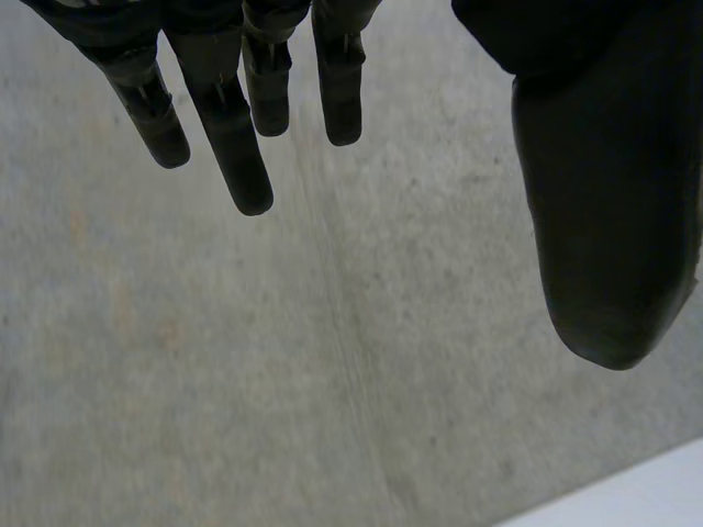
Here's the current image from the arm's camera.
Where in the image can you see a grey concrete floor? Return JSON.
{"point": [328, 363]}
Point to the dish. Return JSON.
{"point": null}
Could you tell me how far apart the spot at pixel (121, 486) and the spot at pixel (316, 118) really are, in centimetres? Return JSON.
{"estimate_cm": 62.0}
